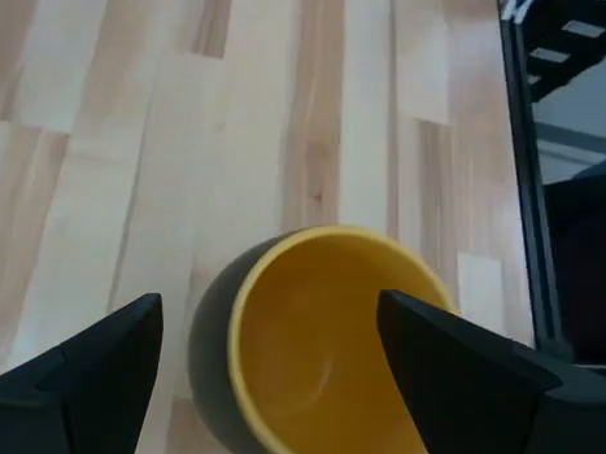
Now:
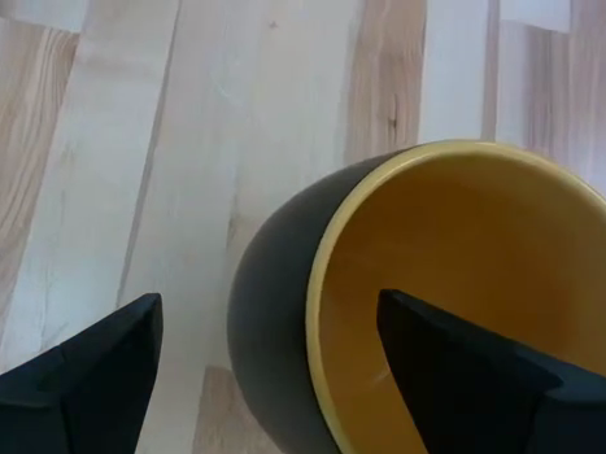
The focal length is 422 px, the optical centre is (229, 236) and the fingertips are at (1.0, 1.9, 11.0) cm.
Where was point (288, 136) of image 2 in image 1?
[236, 210]
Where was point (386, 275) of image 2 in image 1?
[299, 323]
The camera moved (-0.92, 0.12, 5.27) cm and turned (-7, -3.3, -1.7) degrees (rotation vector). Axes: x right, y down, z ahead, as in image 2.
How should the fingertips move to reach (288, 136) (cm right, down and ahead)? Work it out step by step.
Match in image 1: (236, 210)
Lens distortion: small
Corrected for the turn = (236, 210) rotated by (7, 3.3, 1.7) degrees = (262, 158)
Parallax in x = 262 - 288 = -26 px
Pixels from centre = 262 - 229 = 33 px
Depth = (focal length * move right - pixels from centre * move ahead) / parallax = (422 * (-0.92) - 33 * 5.27) / (-26) = (-388.24 - 173.91) / (-26) = -562.15 / (-26) = 21.6 cm
Right of the camera = (x - centre x) * depth / focal length = (288 - 229) * 21.6 / 422 = 3.0 cm
Down from the camera = (y - centre y) * depth / focal length = (136 - 236) * 21.6 / 422 = -5.1 cm
Offset = (right, down, depth) - fingertips = (3.0, -5.1, 21.6) - (1.0, 1.9, 11.0) = (2.0, -7.0, 10.6) cm
Between the fingers? no
